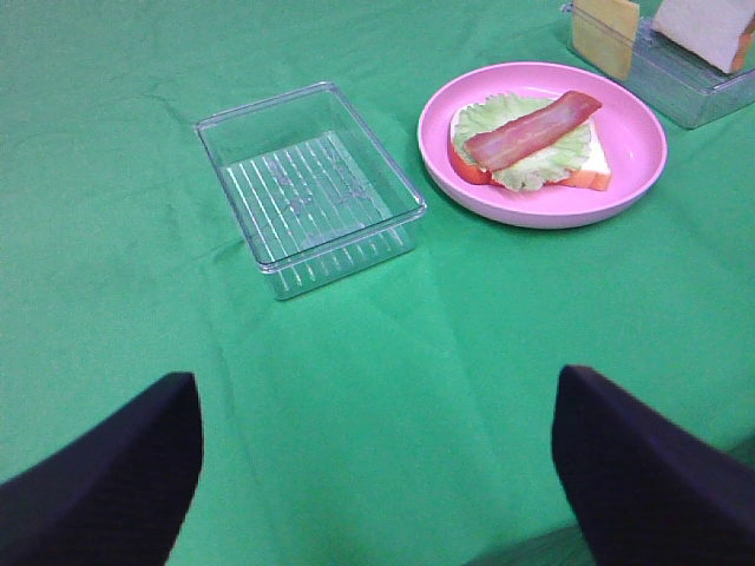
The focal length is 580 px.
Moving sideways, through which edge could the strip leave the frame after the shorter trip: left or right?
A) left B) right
B
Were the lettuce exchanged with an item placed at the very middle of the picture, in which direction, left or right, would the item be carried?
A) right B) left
A
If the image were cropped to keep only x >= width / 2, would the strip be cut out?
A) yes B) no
B
